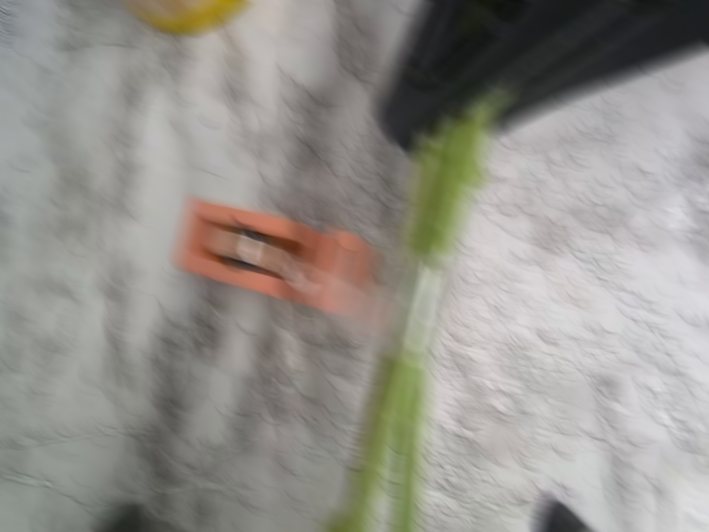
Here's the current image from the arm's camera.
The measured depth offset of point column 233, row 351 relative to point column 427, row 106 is 20 centimeters.
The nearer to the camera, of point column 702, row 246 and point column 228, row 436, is point column 702, row 246.
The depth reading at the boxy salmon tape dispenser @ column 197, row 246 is 26 centimeters.
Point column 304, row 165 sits 30 centimeters from the camera.
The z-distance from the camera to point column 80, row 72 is 38 centimeters.
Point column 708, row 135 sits 24 centimeters from the camera.
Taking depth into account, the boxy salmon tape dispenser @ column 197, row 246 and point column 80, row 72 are 24 centimeters apart.
